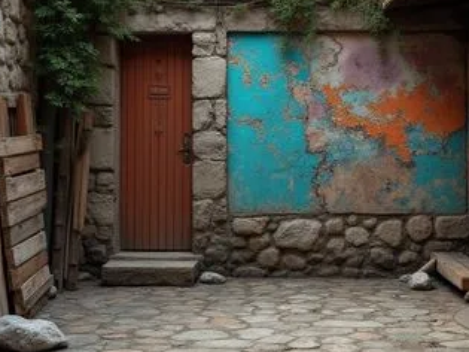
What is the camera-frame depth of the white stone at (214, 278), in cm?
768.8
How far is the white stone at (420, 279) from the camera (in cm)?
732.6
